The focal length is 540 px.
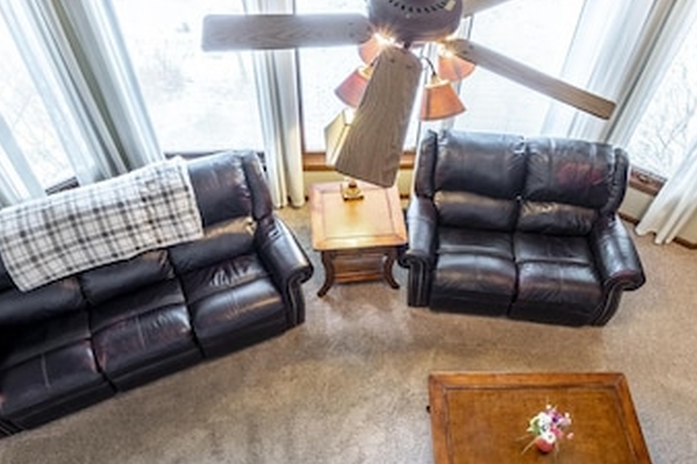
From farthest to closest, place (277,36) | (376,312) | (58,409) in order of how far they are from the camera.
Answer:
(376,312) > (58,409) > (277,36)

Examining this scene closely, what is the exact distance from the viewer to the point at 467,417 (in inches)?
112

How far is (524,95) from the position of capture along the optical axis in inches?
164

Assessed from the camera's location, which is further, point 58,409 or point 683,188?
point 683,188

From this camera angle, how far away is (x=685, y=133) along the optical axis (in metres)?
3.82

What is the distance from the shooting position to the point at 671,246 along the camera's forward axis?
417 centimetres

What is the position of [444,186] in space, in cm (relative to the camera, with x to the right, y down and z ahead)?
(70, -33, 377)

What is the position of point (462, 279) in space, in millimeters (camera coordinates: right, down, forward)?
(759, 302, 3460)

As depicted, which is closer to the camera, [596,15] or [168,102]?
[596,15]

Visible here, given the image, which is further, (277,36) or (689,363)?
(689,363)

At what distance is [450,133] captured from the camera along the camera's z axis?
3.71 m

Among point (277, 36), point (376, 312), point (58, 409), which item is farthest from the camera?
point (376, 312)

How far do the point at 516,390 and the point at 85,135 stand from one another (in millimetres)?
3296

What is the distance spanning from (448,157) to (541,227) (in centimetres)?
83

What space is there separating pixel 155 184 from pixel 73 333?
1.01 meters

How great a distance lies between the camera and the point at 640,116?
3840 millimetres

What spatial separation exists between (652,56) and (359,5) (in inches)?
80.0

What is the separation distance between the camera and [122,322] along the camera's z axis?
3332mm

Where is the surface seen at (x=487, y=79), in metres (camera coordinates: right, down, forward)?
(1.11, -1.21, 4.13)

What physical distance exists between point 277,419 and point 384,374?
72 cm

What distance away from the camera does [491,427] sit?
282cm

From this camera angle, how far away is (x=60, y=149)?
3939 mm

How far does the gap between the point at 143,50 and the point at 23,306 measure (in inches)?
72.3
